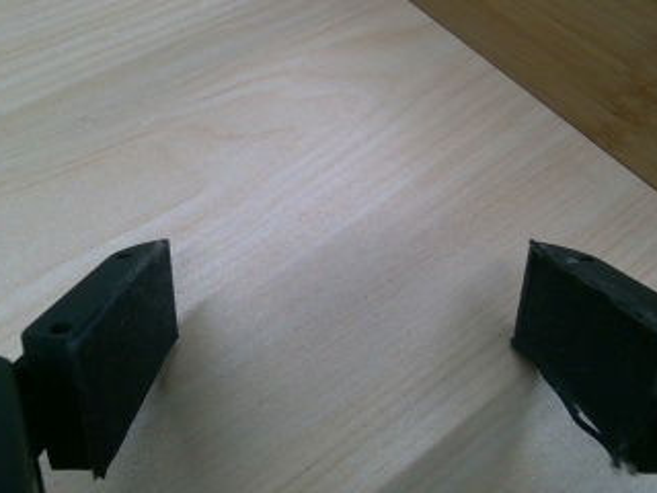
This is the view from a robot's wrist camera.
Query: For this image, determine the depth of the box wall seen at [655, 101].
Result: I'd estimate 4.7 in.
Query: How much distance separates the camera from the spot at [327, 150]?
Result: That's 5.1 in.
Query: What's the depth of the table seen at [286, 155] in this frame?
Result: Somewhere near 5.0 in.
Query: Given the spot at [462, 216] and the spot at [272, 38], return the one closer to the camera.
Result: I'd say the spot at [462, 216].
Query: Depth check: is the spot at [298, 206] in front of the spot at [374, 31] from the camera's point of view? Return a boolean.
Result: true
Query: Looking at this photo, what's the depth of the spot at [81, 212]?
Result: Looks like 4.6 in.
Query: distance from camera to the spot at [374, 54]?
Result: Close to 5.8 in.
